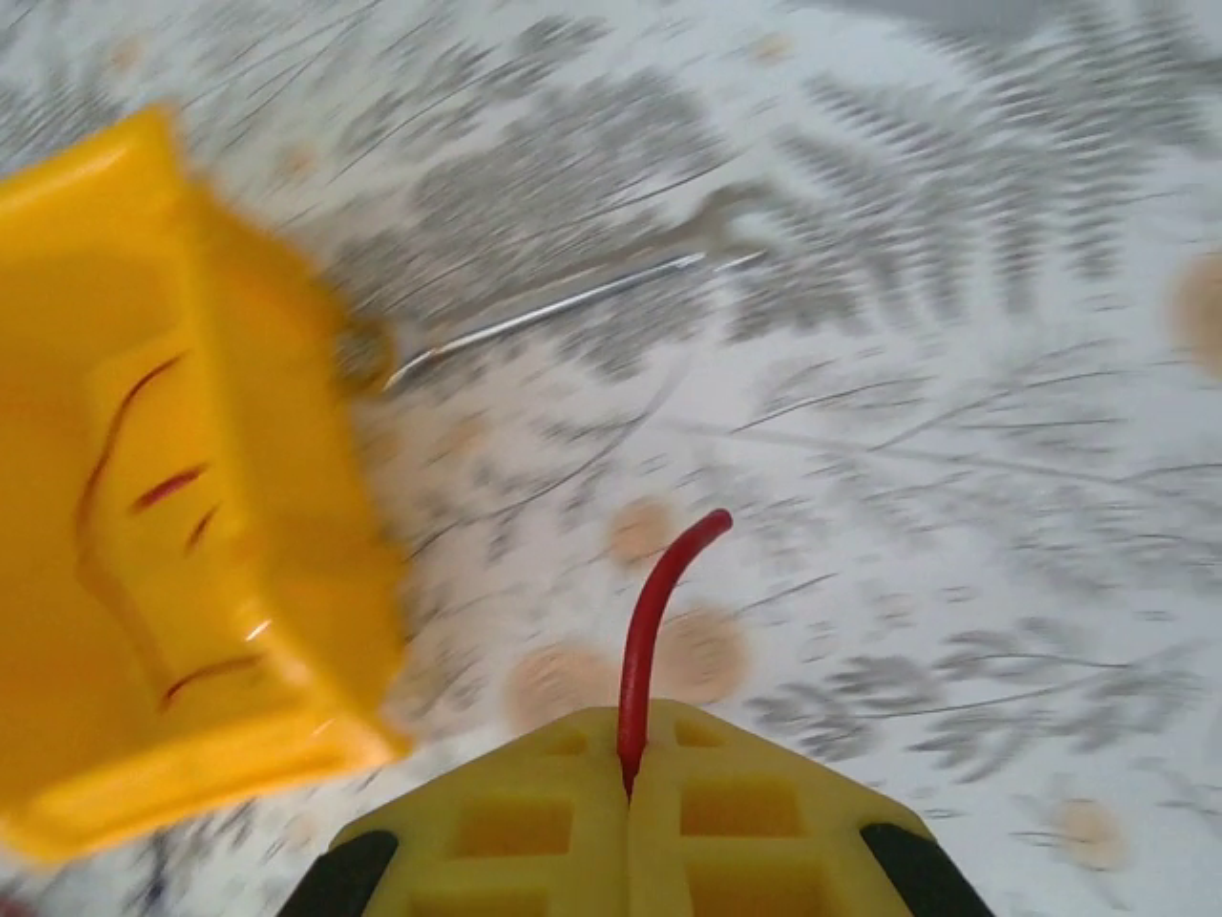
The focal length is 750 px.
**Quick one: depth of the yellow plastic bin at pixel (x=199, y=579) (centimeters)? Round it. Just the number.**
25

